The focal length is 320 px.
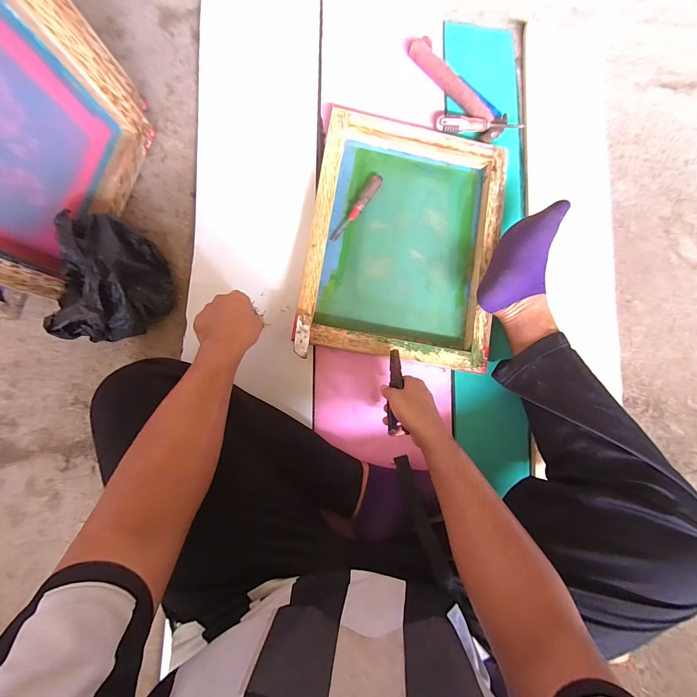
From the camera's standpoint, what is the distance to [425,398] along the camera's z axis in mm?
500

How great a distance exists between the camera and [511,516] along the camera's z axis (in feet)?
1.228

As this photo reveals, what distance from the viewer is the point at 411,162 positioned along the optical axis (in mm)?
682

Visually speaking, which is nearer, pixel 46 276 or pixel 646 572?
pixel 646 572

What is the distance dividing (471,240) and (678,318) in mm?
496

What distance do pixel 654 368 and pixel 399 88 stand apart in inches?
31.77

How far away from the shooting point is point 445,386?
2.102ft

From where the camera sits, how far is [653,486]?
1.437ft

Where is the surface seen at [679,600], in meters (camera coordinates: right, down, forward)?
(0.394, 0.299, 0.385)

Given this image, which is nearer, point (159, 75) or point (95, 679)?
point (95, 679)

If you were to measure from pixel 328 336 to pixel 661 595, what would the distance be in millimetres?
560

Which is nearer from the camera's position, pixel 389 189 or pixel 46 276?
pixel 46 276

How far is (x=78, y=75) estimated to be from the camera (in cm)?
49.2

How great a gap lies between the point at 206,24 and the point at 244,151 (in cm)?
25.2

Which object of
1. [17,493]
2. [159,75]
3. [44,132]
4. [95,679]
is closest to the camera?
[95,679]

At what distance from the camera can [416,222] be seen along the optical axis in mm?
657

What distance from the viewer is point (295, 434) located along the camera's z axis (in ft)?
1.796

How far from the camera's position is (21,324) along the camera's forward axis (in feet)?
1.911

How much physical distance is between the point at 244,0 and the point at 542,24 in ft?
2.191

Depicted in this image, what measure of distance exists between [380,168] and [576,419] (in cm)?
58.5

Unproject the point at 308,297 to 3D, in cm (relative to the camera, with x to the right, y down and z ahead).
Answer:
(-7.3, -9.3, 59.3)

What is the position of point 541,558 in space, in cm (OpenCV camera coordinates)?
(20.3, 22.1, 34.0)

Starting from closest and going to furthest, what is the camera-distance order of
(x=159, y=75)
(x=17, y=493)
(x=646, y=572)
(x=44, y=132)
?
(x=646, y=572) < (x=44, y=132) < (x=17, y=493) < (x=159, y=75)
